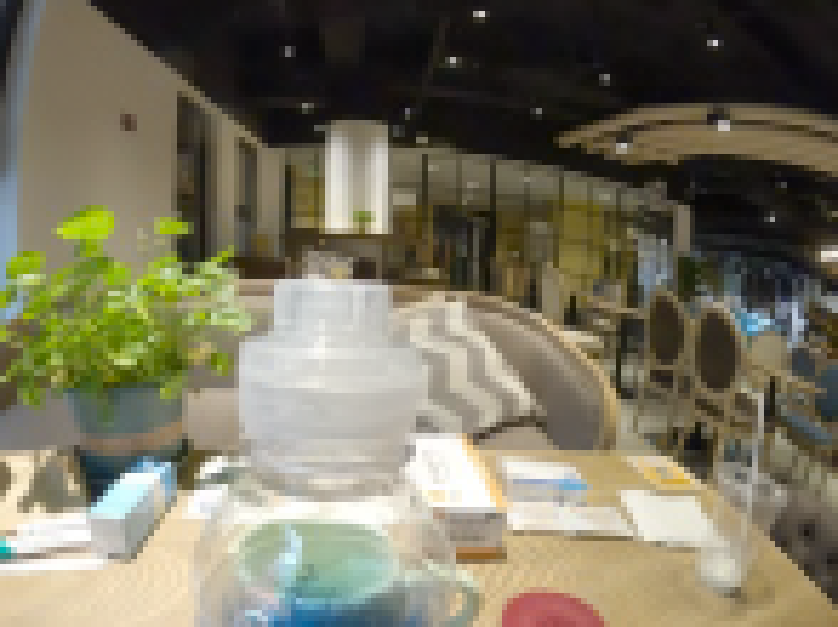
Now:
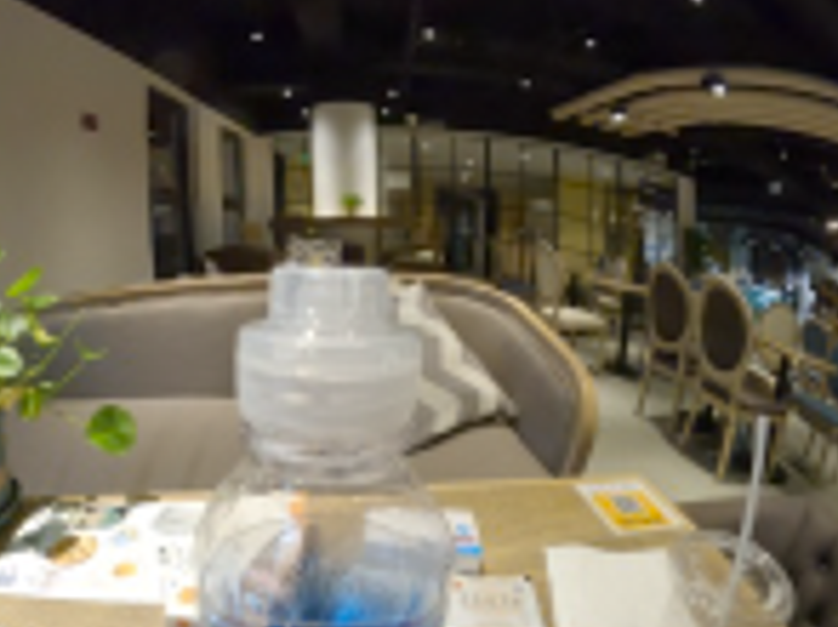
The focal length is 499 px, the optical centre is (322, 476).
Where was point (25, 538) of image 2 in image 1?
[212, 477]
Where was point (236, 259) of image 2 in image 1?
[259, 266]
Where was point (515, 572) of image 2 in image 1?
[604, 504]
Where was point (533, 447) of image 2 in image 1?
[560, 445]
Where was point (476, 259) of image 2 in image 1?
[472, 278]
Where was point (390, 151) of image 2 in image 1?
[399, 169]
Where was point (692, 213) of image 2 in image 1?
[687, 241]
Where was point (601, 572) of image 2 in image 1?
[658, 507]
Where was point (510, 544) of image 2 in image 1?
[596, 488]
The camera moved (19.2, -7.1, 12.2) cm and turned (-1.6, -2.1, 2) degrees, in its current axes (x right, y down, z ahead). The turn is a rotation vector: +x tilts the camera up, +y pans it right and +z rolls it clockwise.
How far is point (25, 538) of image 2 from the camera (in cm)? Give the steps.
In image 1: (212, 477)
Lens distortion: too large to triangulate
Estimated depth ≈ 42.7 cm
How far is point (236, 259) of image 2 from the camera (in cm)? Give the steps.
In image 1: (259, 266)
Lens distortion: too large to triangulate
Estimated depth ≈ 333.8 cm
